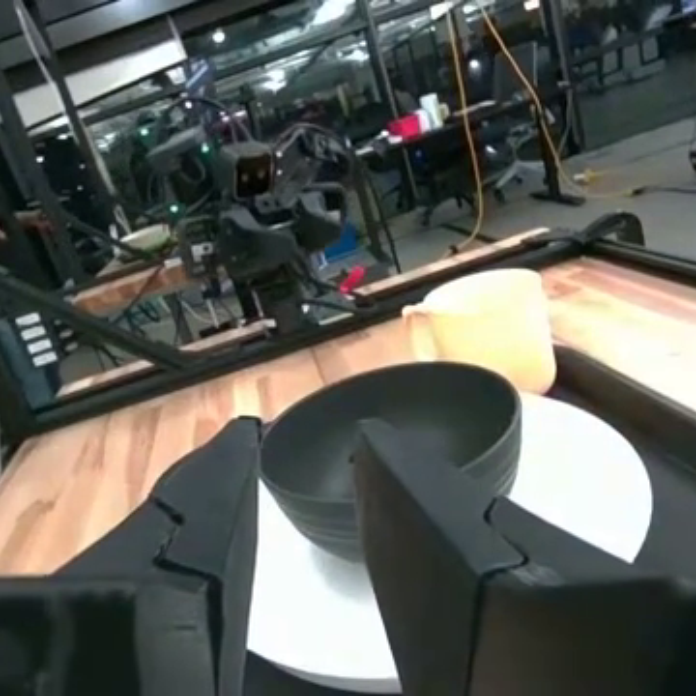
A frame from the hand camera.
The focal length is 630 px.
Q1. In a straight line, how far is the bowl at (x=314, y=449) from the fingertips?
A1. approximately 30.1 centimetres

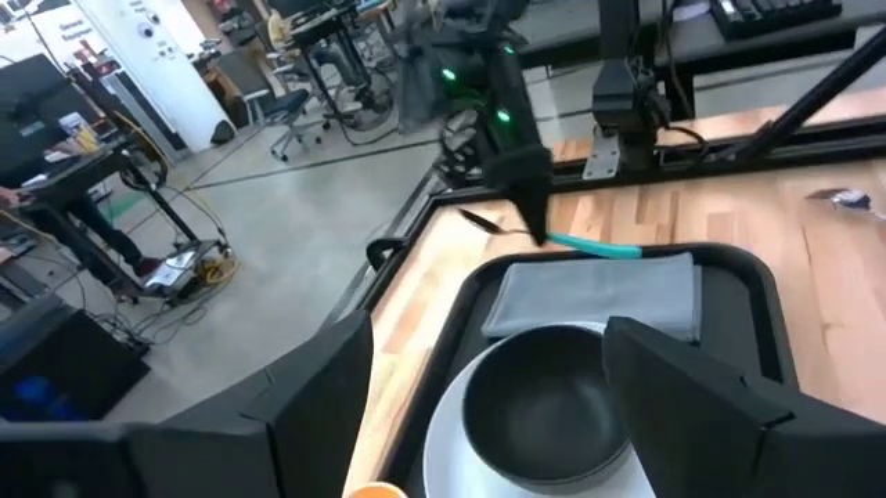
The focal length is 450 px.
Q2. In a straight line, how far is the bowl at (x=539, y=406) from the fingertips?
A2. approximately 35.5 centimetres

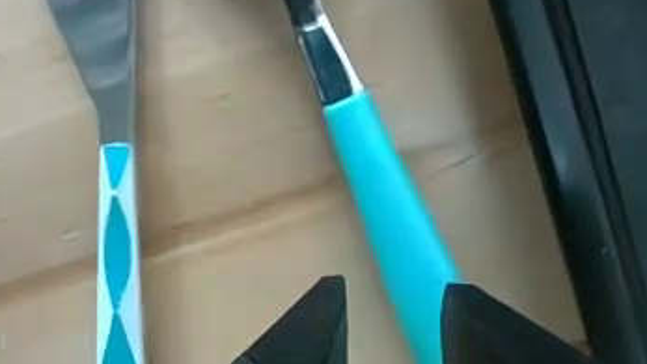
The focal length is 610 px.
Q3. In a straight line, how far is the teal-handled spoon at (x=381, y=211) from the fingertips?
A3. approximately 2.3 centimetres

